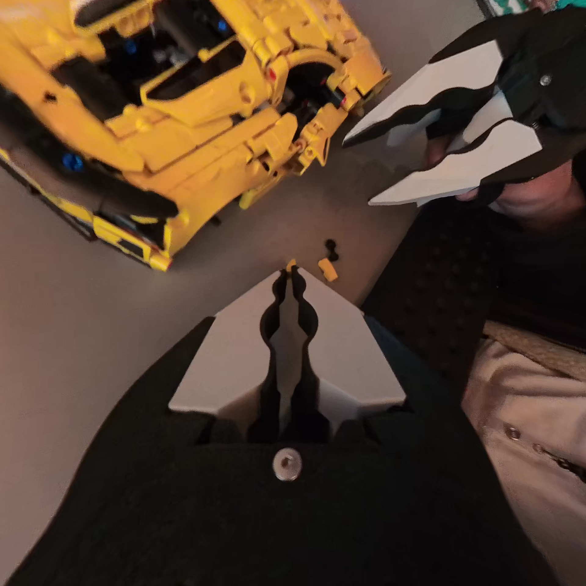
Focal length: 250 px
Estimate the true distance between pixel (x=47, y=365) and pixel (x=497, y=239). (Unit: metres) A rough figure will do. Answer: 0.37 metres
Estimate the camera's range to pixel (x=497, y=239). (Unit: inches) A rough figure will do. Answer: 10 inches
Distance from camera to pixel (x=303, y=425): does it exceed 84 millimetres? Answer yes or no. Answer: Yes
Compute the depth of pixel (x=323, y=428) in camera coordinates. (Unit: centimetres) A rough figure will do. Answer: 14 centimetres
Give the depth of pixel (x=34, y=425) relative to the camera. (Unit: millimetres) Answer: 104 millimetres
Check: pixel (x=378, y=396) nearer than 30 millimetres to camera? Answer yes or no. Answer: No
